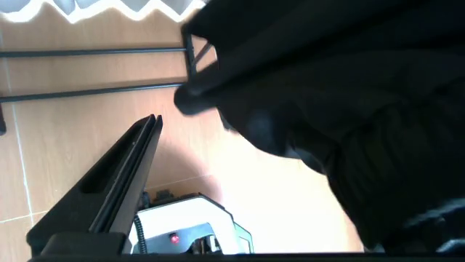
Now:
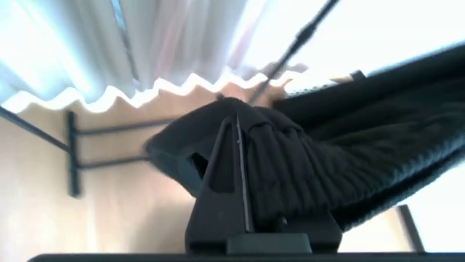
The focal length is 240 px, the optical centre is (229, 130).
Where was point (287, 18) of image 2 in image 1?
out of view
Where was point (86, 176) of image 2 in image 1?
[10, 109]
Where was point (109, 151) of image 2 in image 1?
[40, 81]
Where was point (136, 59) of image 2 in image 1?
out of view
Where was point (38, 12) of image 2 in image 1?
out of view
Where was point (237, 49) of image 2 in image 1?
out of view
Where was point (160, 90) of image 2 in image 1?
[107, 8]
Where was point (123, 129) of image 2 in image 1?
[59, 53]
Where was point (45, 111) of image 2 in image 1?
out of view
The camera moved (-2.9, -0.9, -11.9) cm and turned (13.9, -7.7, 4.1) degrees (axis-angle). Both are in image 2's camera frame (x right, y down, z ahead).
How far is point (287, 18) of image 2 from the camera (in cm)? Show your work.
Match in image 1: out of view, so can't triangulate
Depth by eye ≈ 93.5 cm
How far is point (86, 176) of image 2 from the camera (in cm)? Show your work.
Match in image 1: (10, 109)
Lens distortion: small
Without the rotation = (10, 109) rotated by (-13.9, 7.7, -4.1) degrees = (61, 180)
Shift in x = 61 − 86 = -25 px
Pixels from centre = 61 − 229 = -168 px
Depth = (focal length × move right − pixels from centre × move ahead) / shift = (240 × (-2.9) − (-168) × (-11.9)) / (-25) = (-696 − 1999.2) / (-25) = -2695.2 / (-25) = 107.8 cm
